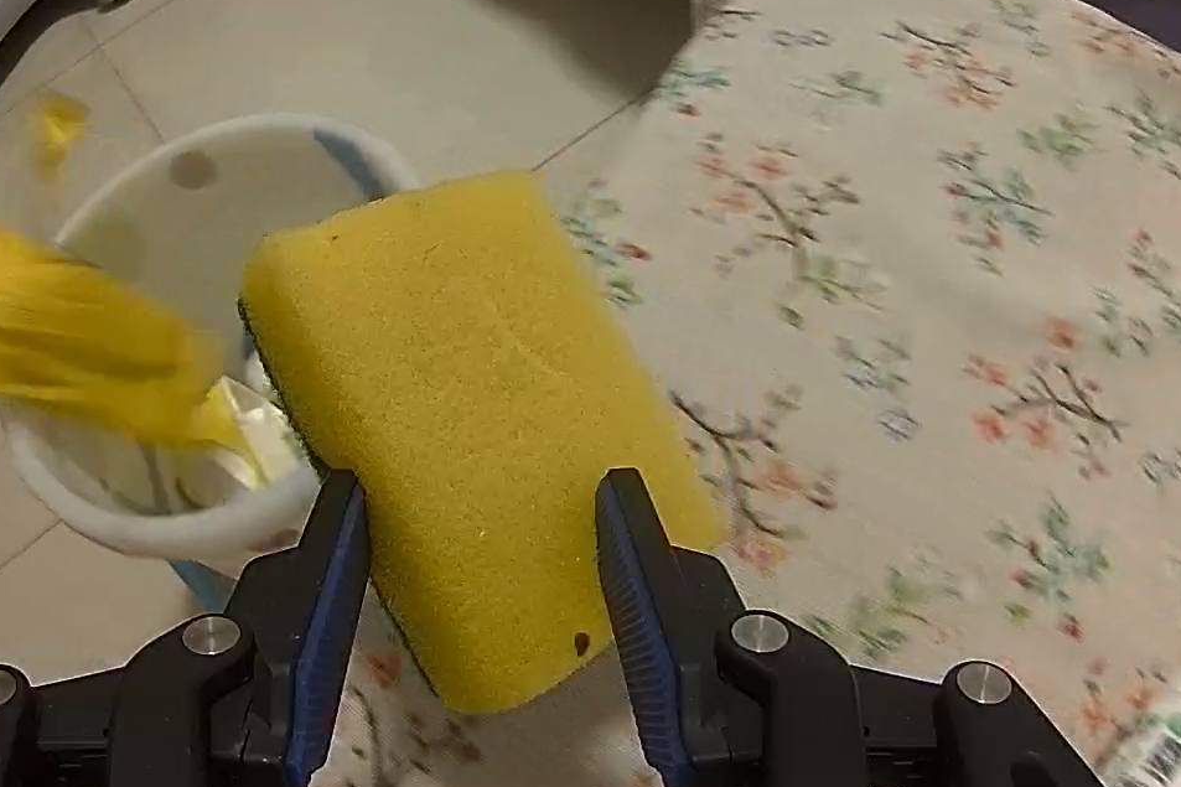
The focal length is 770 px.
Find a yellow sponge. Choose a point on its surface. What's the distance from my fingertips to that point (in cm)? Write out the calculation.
Where the fingertips would meet: pixel (492, 509), depth ≈ 12.9 cm
Yellow sponge: pixel (443, 352), depth ≈ 12.3 cm
Forward = object depth − fingertip depth = 12.3 − 12.9 = -0.6 cm
Right of the fingertips ≈ -0.8 cm
Down from the fingertips ≈ -2.8 cm
Total distance = √(forward² + right² + down²) = √((-0.6)² + (-0.8)² + (-2.8)²) = 3.0 cm
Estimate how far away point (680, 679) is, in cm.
6.9
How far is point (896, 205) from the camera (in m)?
0.225
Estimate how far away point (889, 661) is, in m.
0.156
